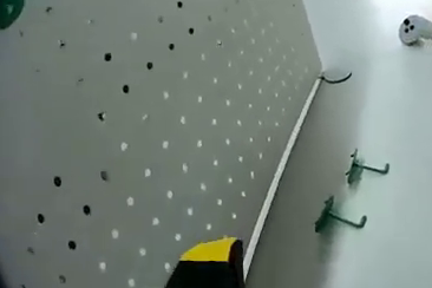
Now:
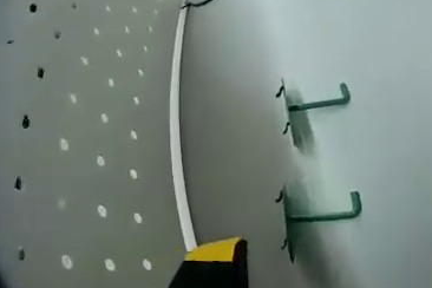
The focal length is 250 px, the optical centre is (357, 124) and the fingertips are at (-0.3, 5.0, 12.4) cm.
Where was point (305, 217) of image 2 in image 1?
[334, 215]
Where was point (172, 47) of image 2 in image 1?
[303, 104]
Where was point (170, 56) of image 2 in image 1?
[300, 107]
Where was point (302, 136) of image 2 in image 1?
[354, 180]
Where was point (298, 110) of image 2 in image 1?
[357, 167]
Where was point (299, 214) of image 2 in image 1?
[332, 212]
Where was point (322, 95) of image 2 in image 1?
[375, 165]
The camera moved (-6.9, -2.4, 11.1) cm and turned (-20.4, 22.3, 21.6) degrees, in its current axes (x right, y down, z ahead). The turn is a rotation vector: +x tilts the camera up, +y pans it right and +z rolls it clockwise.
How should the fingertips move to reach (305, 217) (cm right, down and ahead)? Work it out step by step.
Match in image 1: (334, 215)
Lens distortion: small
Corrected for the turn = (334, 215) rotated by (20.4, -22.3, -21.6) degrees = (255, 148)
Shift in y = 148 - 217 = -69 px
Pixels from centre = 148 - 124 = 24 px
Depth = (focal length * move down - pixels from centre * move ahead) / shift = (250 * (-2.4) - 24 * 11.1) / (-69) = (-600 - 266.4) / (-69) = -866.4 / (-69) = 12.6 cm
Right of the camera ≈ -2.8 cm
Down from the camera ≈ 5.0 cm
From the fingertips = (right, down, depth) - fingertips = (-2.8, 5.0, 12.6) - (-0.3, 5.0, 12.4) = (-2.5, 0.0, 0.2) cm
Between the fingers? maybe
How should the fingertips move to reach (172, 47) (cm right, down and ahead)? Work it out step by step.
Match in image 1: (303, 104)
Lens distortion: too large to triangulate
Depth by eye ≈ 18.3 cm
Right of the camera ≈ -17.6 cm
Down from the camera ≈ -7.3 cm
From the fingertips = (right, down, depth) - fingertips = (-17.6, -7.3, 18.3) - (-0.3, 5.0, 12.4) = (-17.3, -12.3, 5.9) cm
Between the fingers? no
